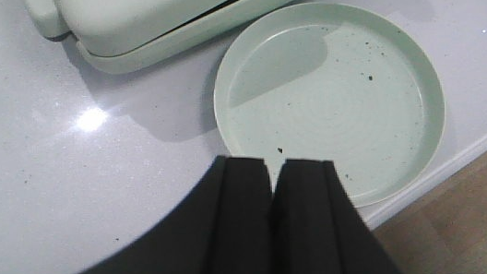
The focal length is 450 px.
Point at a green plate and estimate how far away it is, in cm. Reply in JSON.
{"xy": [321, 81], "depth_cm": 38.7}
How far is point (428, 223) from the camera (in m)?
1.085
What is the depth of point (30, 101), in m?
0.378
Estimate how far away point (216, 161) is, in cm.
11.2
